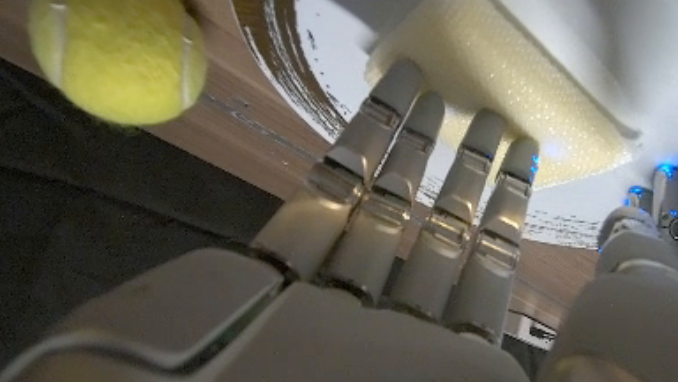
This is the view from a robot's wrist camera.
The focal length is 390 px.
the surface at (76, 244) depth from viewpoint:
54 cm
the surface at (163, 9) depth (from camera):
20 cm
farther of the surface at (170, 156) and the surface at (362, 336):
the surface at (170, 156)
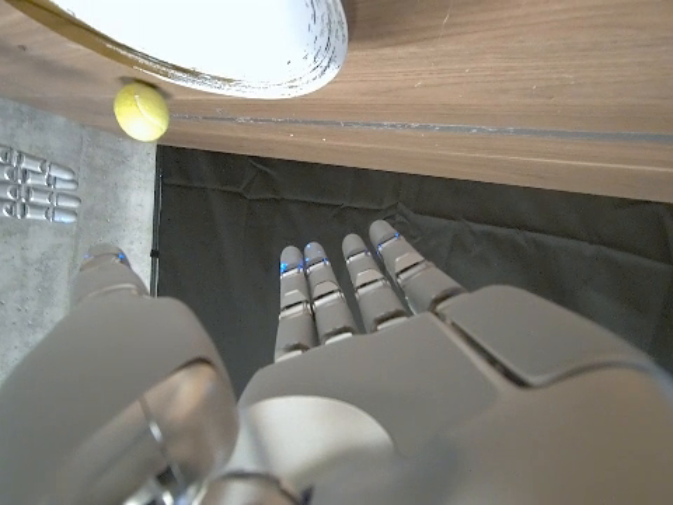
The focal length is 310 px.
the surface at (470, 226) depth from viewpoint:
59 cm
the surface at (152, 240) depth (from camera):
96 cm
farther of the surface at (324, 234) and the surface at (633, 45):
the surface at (324, 234)
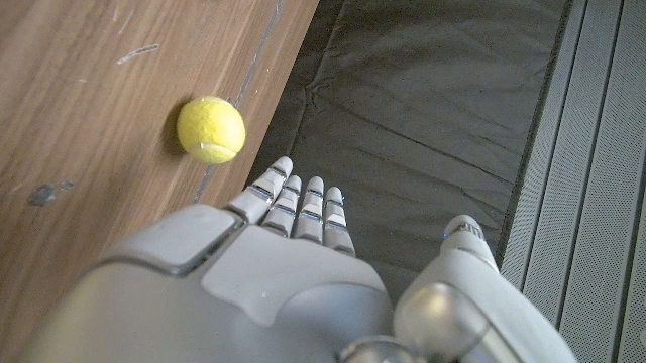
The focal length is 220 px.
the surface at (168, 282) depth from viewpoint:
5 cm
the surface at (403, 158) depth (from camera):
68 cm
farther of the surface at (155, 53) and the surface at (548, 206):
the surface at (548, 206)
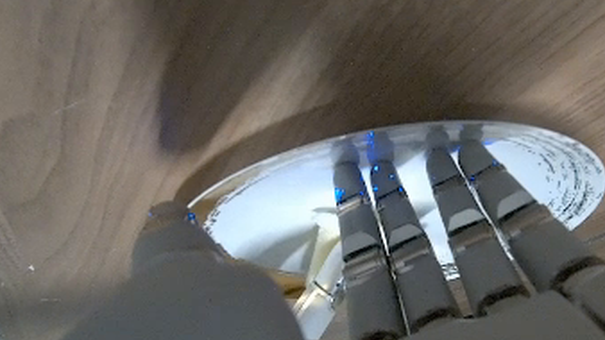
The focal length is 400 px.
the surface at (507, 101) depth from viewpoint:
14 cm
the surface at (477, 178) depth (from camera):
12 cm
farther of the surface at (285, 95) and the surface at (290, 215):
the surface at (290, 215)
